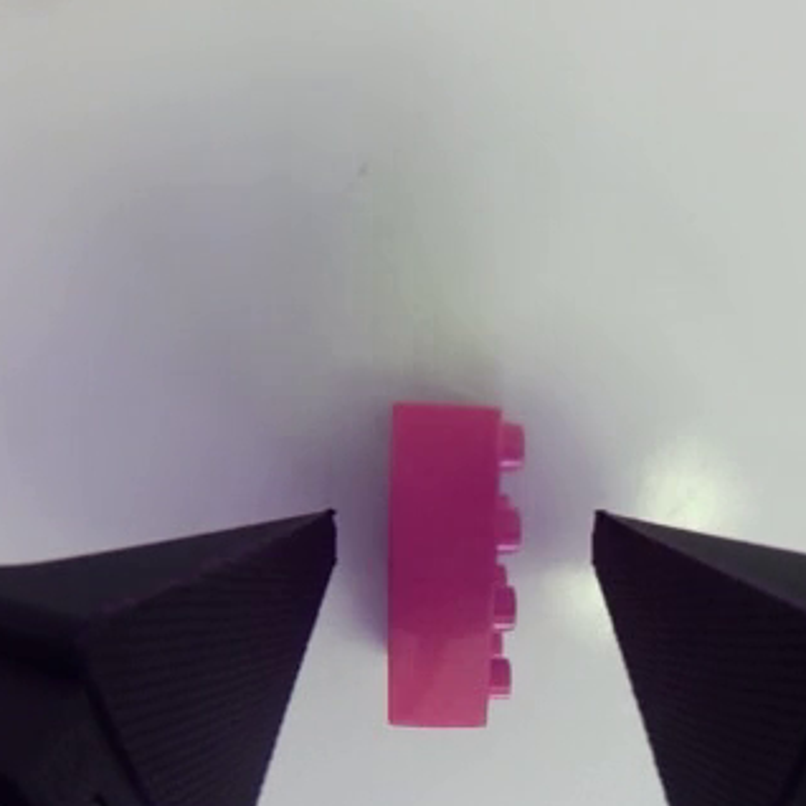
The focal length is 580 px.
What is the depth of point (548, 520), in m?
0.13
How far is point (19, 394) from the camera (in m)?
0.12
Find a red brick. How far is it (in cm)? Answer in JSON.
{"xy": [452, 566], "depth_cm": 9.8}
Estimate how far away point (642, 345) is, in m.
0.13
